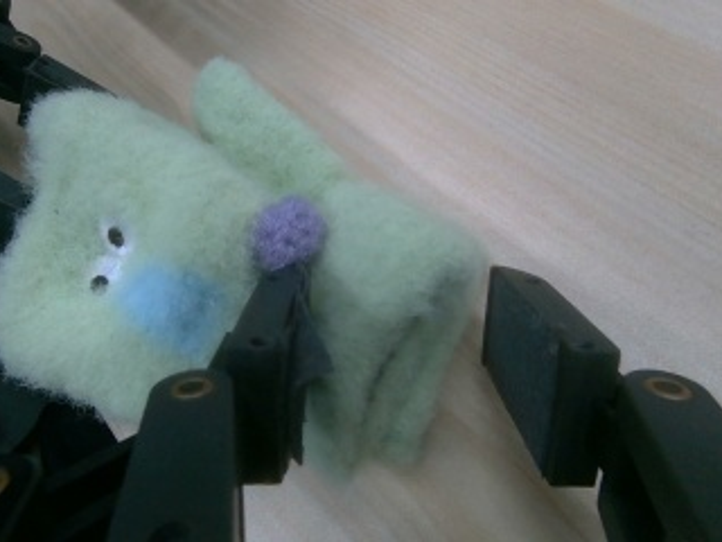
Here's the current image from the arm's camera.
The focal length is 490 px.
The camera defines the axes x right, y down, z forward. What's the position of the plush toy relative to it in inches? -1.6, -0.5, 4.3
With the camera at the origin and axes x right, y down, z forward, what are the coordinates of the purple tuft in inches? -0.5, -0.3, 3.9
